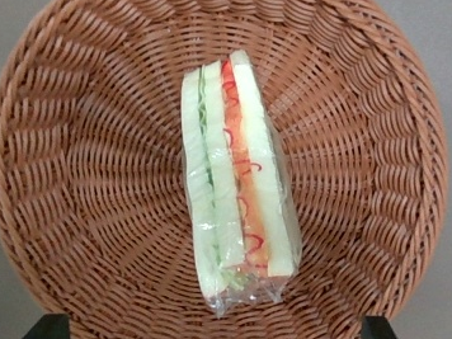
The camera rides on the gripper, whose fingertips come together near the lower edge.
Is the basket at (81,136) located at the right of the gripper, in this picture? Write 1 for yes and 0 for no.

0

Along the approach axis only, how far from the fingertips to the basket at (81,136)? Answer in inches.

7.8

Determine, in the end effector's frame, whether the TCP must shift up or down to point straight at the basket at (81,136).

up

